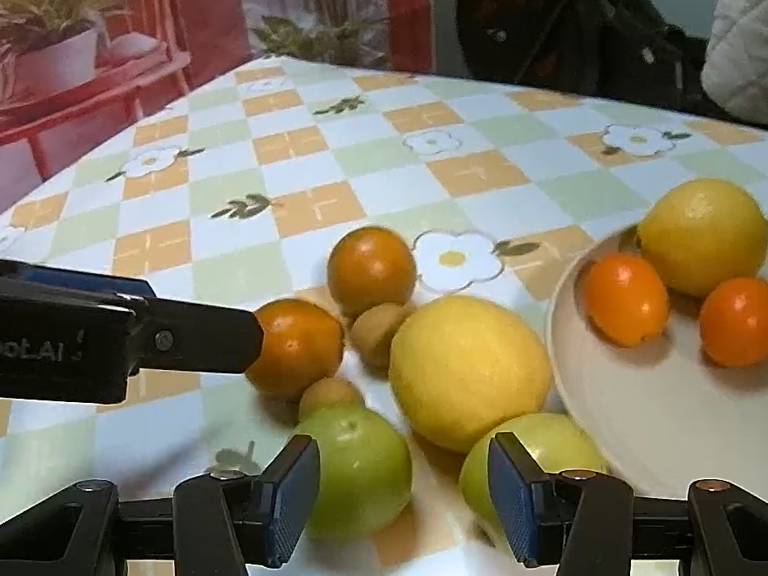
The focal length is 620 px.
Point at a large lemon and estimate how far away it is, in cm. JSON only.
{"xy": [470, 368], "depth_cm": 20.5}
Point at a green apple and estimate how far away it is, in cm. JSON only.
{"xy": [365, 487], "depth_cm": 18.5}
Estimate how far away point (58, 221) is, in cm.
41.6
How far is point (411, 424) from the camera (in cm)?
22.2
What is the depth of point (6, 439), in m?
0.253
